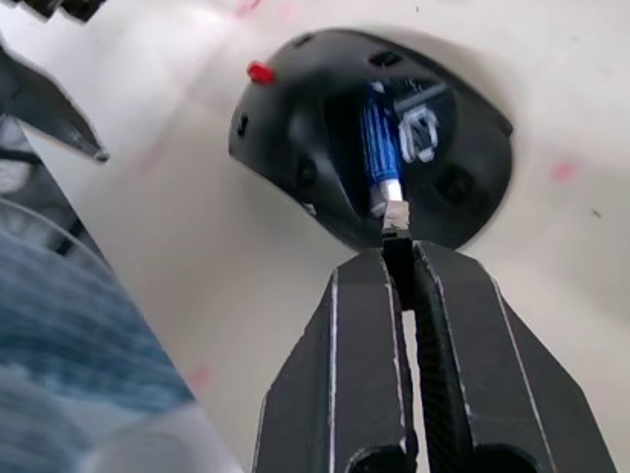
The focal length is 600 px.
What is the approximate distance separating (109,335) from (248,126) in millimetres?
766

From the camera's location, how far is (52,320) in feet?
2.734

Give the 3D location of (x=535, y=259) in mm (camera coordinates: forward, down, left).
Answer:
(155, 6, -58)

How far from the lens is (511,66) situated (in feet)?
0.592

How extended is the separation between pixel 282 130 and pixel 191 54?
0.122 meters

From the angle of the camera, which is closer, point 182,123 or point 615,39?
point 615,39

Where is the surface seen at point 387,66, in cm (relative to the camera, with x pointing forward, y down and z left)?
(17.4, -5.0, -2.1)

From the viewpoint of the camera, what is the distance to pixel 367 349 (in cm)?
6.8

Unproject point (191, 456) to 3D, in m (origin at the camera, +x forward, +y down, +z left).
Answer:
(0.381, 0.138, 0.077)

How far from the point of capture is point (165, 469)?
1.217ft

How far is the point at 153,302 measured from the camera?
0.769 ft

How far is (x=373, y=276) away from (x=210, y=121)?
0.634ft

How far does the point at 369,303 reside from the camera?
0.245ft

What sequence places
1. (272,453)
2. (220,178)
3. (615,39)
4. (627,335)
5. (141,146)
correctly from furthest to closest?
1. (141,146)
2. (220,178)
3. (615,39)
4. (627,335)
5. (272,453)

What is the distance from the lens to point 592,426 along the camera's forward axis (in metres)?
0.063

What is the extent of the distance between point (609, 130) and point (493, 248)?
4.4 centimetres

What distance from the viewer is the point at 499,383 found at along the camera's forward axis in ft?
0.211

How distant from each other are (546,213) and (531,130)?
2.7 cm

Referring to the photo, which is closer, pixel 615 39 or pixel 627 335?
pixel 627 335

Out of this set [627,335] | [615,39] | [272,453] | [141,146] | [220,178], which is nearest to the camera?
[272,453]

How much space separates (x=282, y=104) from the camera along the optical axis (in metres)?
0.192

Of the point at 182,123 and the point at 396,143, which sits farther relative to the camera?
the point at 182,123
